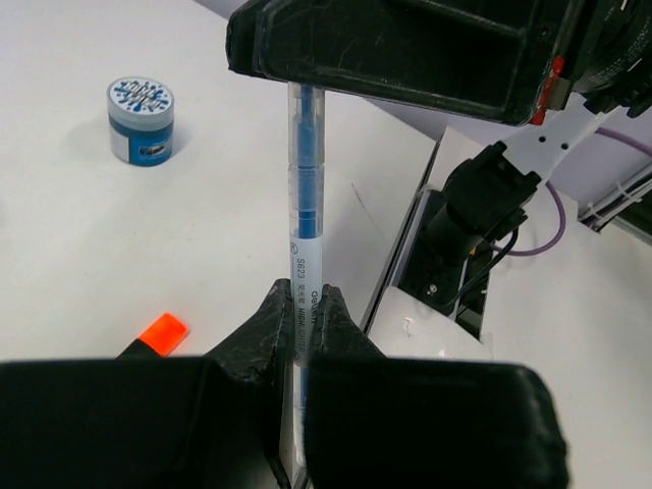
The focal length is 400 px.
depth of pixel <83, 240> Roughly 368 mm.
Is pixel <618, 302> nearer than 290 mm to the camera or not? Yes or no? No.
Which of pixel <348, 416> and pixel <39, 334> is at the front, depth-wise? Pixel <348, 416>.
